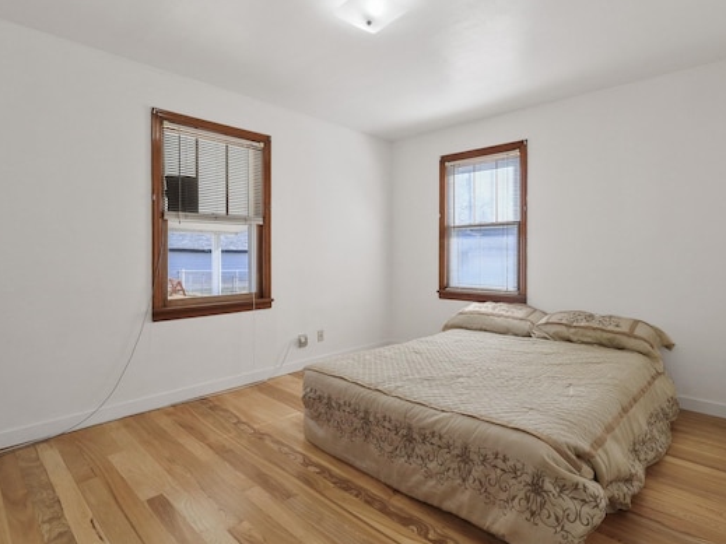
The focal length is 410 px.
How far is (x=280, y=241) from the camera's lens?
13.3 feet

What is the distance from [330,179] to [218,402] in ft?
8.12

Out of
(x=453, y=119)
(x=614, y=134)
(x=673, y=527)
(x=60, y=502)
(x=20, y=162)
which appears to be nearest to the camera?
(x=673, y=527)

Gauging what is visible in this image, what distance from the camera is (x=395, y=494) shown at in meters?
2.08

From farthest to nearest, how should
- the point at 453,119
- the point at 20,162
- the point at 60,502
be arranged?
the point at 453,119 > the point at 20,162 > the point at 60,502

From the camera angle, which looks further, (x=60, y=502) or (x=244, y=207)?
(x=244, y=207)

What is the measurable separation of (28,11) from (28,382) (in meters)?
2.29

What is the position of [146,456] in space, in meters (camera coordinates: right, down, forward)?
(-1.29, 1.11, 2.52)

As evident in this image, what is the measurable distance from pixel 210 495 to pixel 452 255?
335 cm

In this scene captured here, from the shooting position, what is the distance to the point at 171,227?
11.2 ft

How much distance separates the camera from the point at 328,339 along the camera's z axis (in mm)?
4506

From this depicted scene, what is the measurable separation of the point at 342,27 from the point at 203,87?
152 centimetres

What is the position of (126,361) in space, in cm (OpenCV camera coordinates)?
(-176, 67, 315)

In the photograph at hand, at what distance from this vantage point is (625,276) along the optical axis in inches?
130

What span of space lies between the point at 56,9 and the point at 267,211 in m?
1.95

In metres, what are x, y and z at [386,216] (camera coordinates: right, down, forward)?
(0.31, -0.70, 5.12)

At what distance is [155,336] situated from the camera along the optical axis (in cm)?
330

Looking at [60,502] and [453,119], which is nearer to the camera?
[60,502]

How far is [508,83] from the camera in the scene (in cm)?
333

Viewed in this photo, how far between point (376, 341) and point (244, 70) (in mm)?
3237

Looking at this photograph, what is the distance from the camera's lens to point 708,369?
2939mm

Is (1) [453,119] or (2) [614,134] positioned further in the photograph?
(1) [453,119]

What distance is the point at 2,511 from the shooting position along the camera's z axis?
2.03 meters
